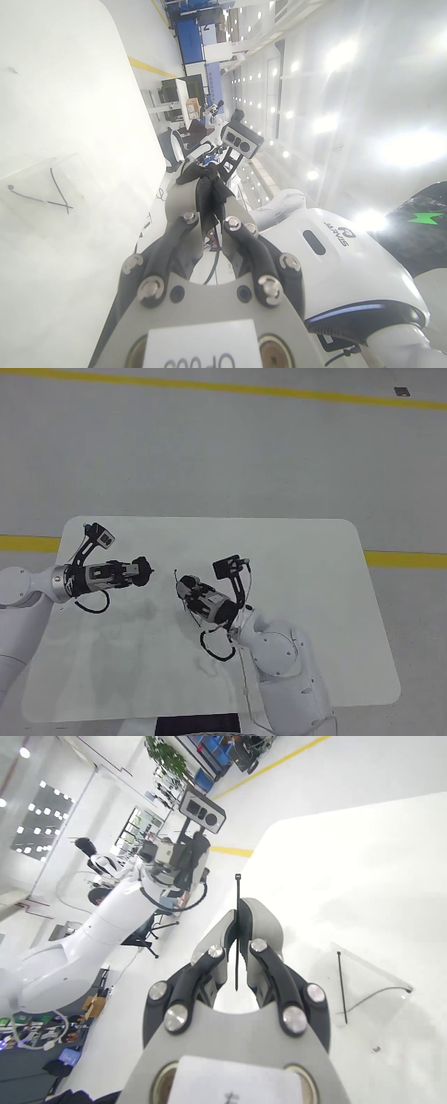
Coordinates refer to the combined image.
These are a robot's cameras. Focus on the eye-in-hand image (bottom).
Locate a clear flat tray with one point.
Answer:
(369, 975)

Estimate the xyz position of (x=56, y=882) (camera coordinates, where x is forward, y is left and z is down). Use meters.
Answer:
(4.930, 5.715, -0.821)

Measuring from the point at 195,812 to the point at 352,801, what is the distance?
145.0 centimetres

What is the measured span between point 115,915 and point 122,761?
7.282 metres

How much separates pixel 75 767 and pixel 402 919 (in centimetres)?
780.5

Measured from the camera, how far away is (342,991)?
0.232 metres

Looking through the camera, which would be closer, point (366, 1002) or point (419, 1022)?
point (419, 1022)

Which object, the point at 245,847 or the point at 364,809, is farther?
the point at 245,847

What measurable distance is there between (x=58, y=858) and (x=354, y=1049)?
24.650 feet

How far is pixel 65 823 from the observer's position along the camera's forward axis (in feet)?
15.378

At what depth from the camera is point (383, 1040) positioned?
0.613 feet

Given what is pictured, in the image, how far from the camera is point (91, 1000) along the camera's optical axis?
146.42 inches

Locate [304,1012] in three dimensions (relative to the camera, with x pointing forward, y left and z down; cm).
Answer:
(6.4, -2.8, 4.3)

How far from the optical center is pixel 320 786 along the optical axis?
1.459 metres

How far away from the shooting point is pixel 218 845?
2.685 m

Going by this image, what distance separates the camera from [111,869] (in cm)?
230.8

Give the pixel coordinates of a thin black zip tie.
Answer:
(238, 900)

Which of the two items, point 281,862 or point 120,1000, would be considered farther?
point 120,1000

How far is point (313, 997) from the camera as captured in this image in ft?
0.214
